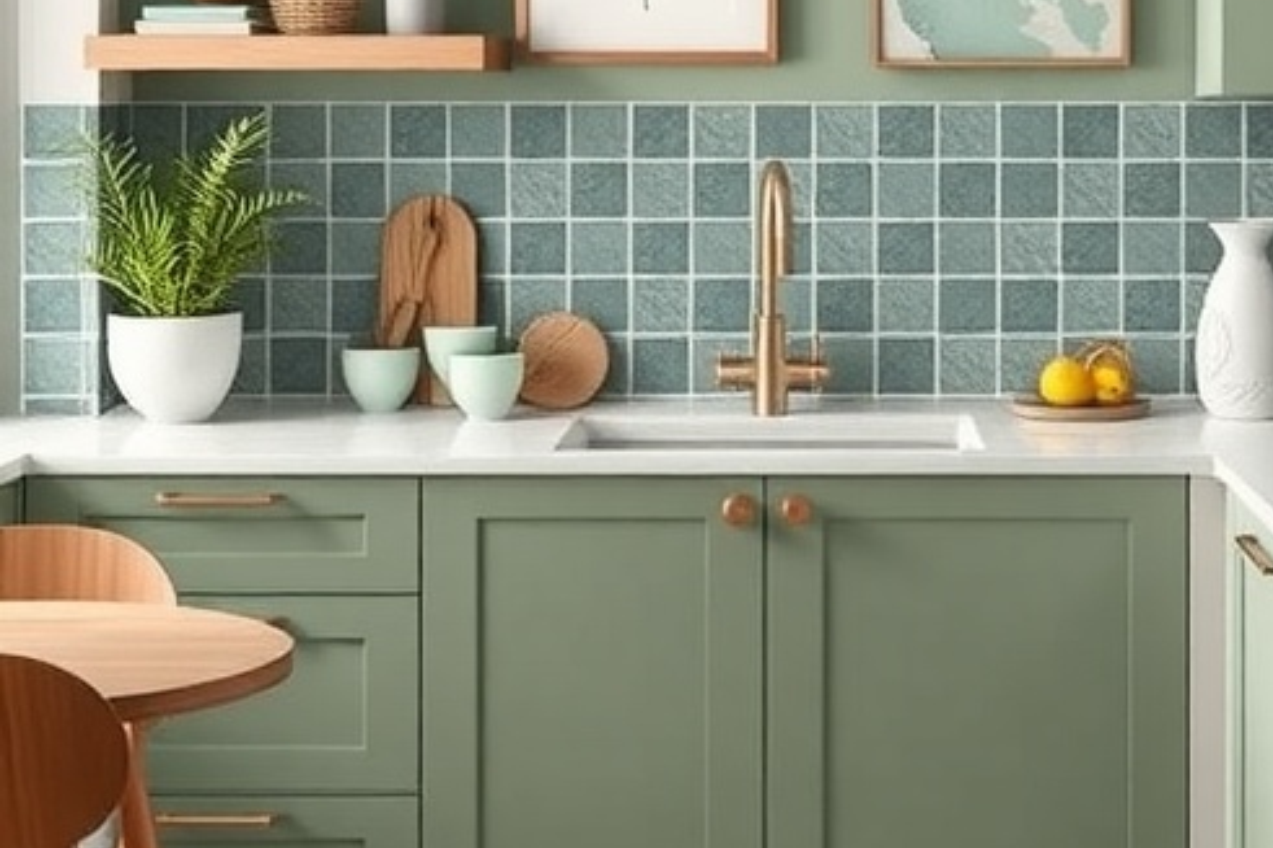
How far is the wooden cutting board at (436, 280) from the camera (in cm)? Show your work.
Edges: (417, 195), (417, 348)
Actual size ≈ 24.4 cm
Size in pixels = 348 - 195 = 153 px
Focal length ≈ 2780 px
Depth = focal length × actual size / size in pixels = 2780 × 24.4 / 153 = 443.3 cm
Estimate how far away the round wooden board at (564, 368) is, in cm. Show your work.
Edges: (564, 311), (564, 413)
Actual size ≈ 16.1 cm
Size in pixels = 413 - 311 = 102 px
Depth = focal length × actual size / size in pixels = 2780 × 16.1 / 102 = 438.8 cm
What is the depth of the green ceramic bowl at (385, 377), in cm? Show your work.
Edges: (341, 371), (420, 371)
Actual size ≈ 12.3 cm
Size in pixels = 420 - 341 = 79 px
Depth = focal length × actual size / size in pixels = 2780 × 12.3 / 79 = 432.8 cm
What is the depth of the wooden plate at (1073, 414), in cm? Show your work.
Edges: (1011, 409), (1151, 409)
Actual size ≈ 20.8 cm
Size in pixels = 1151 - 1011 = 140 px
Depth = focal length × actual size / size in pixels = 2780 × 20.8 / 140 = 413.0 cm
